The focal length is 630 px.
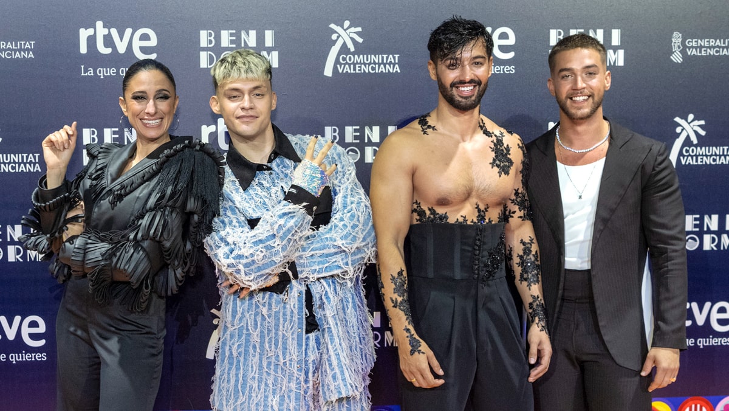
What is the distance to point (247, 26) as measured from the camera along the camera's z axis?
3.14 meters

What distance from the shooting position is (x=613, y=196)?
2605 millimetres

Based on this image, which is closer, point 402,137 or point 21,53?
point 402,137

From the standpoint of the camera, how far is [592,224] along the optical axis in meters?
2.64

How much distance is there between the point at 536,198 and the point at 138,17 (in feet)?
6.92

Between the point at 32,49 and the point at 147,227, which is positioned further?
the point at 32,49

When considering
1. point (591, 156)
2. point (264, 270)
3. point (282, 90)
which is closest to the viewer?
point (264, 270)

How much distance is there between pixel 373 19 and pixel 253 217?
4.43ft

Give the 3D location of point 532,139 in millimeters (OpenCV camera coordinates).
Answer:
(877, -344, 3285)

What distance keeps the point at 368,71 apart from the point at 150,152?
3.87ft

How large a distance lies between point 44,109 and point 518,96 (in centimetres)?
239

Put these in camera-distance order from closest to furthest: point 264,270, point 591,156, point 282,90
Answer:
point 264,270 < point 591,156 < point 282,90

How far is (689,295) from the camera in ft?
11.0

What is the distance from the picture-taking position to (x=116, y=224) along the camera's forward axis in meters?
2.49

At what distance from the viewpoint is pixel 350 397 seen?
2469 mm

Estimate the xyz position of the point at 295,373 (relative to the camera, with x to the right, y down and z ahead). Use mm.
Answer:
(-266, 647, 2426)

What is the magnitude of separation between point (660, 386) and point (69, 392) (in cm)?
246

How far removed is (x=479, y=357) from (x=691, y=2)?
7.15ft

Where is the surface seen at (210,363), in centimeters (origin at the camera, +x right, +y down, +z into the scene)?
(-81, 83, 330)

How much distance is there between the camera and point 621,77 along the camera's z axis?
3.25 metres

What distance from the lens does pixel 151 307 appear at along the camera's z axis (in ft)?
8.54

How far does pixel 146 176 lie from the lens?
8.21 ft
